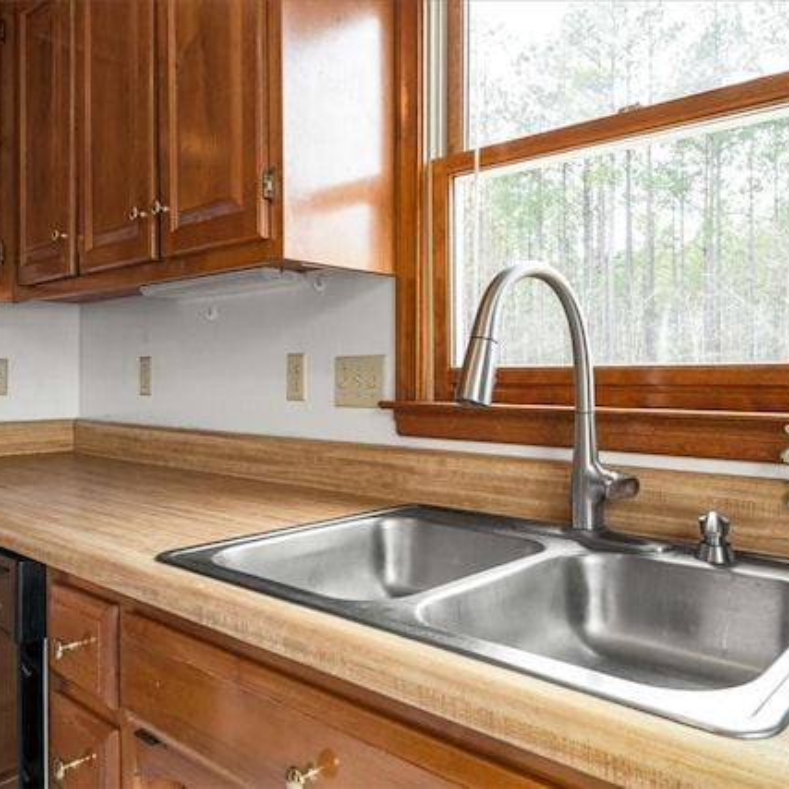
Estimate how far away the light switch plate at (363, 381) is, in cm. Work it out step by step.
Endpoints: (359, 355), (359, 408)
Actual size ≈ 11.2 cm
Size in the image = 408 − 355 = 53 px
Focal length ≈ 710 px
Depth = focal length × actual size ÷ size in the image = 710 × 11.2 ÷ 53 = 150.0 cm
